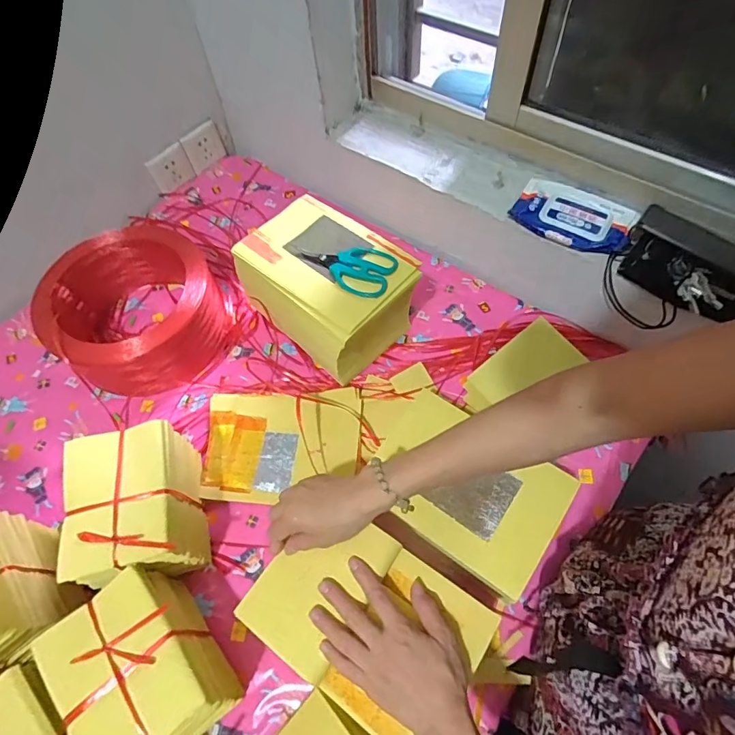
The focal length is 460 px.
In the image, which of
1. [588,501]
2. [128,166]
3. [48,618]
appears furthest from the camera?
[128,166]

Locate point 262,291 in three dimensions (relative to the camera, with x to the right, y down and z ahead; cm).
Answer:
(-15.7, -11.3, 68.2)

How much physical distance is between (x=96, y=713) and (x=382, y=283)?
558mm

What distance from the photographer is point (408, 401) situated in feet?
2.307

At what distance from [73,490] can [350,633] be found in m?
0.360

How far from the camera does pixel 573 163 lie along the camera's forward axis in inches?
26.67

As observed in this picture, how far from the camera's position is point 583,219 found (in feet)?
2.171

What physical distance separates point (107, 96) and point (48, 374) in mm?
563

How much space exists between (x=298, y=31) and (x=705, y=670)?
0.905m

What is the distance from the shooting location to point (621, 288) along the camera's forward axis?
2.111 ft

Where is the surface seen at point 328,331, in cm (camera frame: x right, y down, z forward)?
(-5.1, -4.8, 60.7)

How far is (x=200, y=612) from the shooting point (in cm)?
57.7

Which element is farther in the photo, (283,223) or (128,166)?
(128,166)

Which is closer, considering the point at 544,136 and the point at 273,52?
the point at 544,136

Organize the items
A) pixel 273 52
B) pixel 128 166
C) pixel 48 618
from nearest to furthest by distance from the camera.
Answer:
pixel 48 618, pixel 273 52, pixel 128 166

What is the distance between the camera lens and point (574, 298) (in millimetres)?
725

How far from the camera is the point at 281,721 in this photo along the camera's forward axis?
1.730 ft

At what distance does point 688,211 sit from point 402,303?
1.345 feet

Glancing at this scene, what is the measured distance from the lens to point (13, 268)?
1087 mm

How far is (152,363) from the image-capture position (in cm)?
70.2

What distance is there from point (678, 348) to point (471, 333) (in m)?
0.471

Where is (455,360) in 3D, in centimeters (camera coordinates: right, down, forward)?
(14.2, -1.2, 73.6)

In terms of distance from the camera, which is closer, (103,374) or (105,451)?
(105,451)
